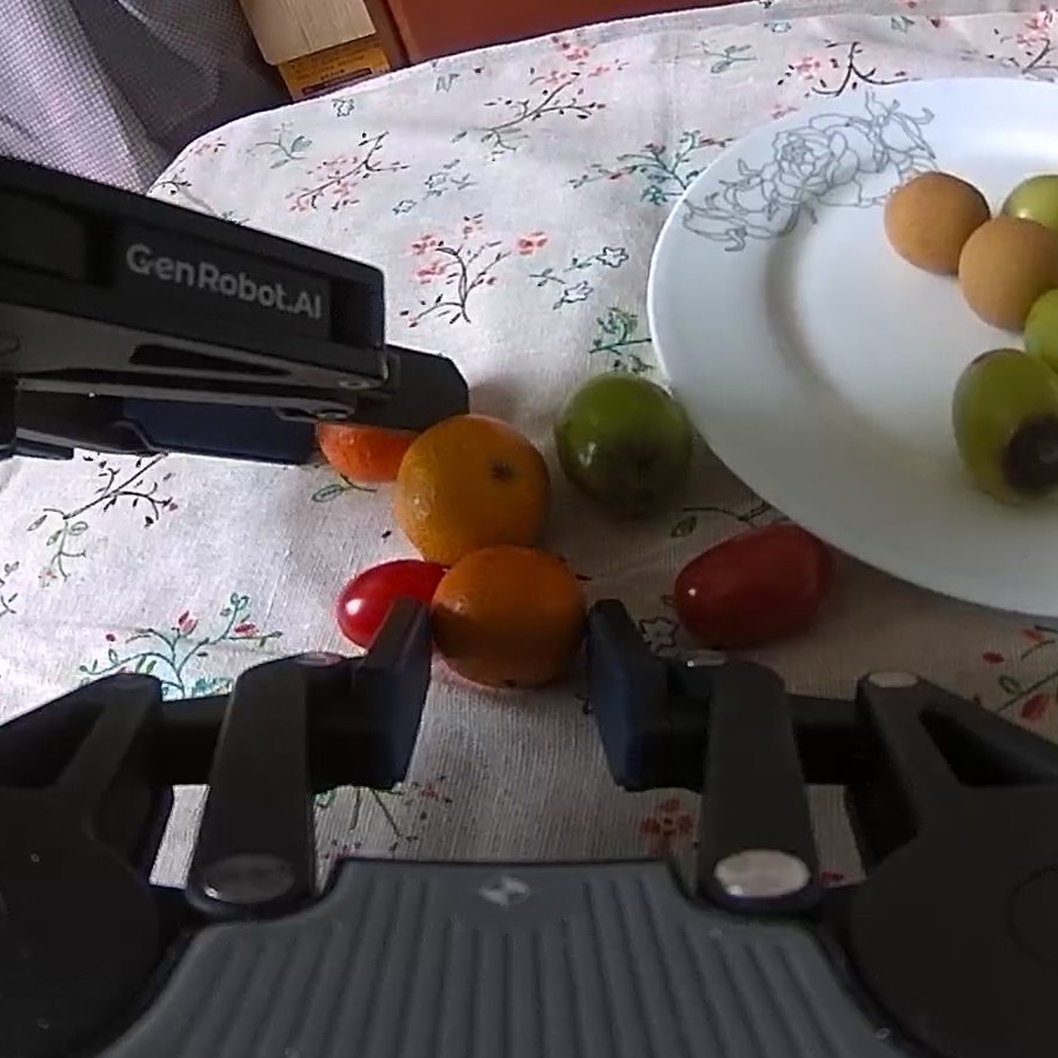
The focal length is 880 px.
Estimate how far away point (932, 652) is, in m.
0.147
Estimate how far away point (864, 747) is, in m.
0.081
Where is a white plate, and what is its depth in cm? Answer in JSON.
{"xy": [805, 348], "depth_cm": 20.7}
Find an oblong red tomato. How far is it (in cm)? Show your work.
Pixel: (759, 587)
Edges: (674, 609), (835, 566)
Size in the image = √((835 − 674)² + (609 − 566)²) = 167 px
Actual size ≈ 3.2 cm
Distance = focal length × actual size / size in the image = 880 × 3.2 / 167 = 16.9 cm
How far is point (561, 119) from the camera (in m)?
0.337
